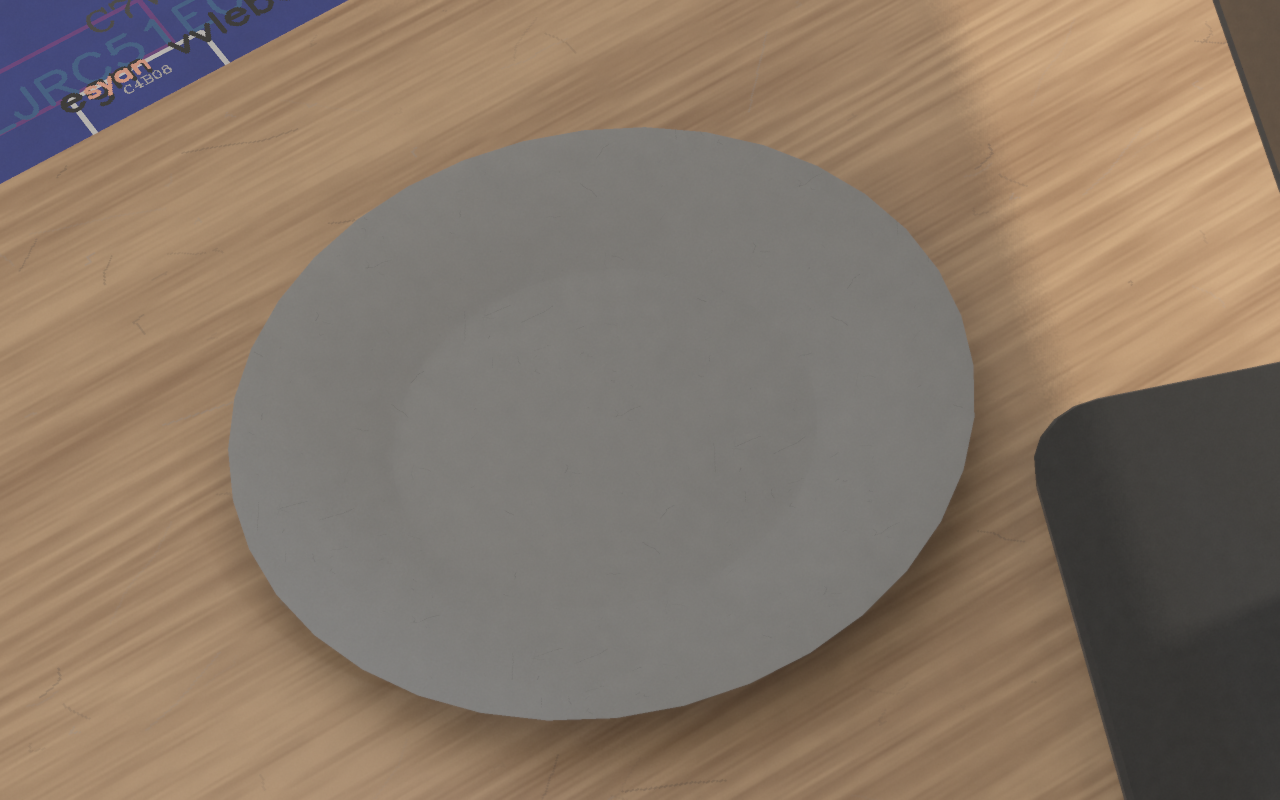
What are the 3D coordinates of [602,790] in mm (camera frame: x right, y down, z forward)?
(-11, 118, 1270)

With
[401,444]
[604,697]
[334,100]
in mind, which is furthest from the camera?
[334,100]

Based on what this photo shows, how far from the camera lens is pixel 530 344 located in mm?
1377

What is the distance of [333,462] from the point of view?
134.8 cm

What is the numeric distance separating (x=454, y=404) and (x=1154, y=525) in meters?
0.233

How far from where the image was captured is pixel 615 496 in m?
1.334

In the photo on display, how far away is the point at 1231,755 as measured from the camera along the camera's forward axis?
4.067 ft

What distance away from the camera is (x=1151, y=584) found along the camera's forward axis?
4.202 feet

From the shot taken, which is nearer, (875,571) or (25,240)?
(875,571)

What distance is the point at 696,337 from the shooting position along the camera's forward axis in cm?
137.0

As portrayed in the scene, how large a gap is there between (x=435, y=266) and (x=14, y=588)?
0.576 feet

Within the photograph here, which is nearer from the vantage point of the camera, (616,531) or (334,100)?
(616,531)

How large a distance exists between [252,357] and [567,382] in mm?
103

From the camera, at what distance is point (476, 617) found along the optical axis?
1.305 meters

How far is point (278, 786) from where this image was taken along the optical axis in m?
1.285

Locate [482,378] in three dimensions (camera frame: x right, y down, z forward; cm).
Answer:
(-5.1, -0.7, 137.0)

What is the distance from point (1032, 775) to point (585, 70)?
0.331 meters
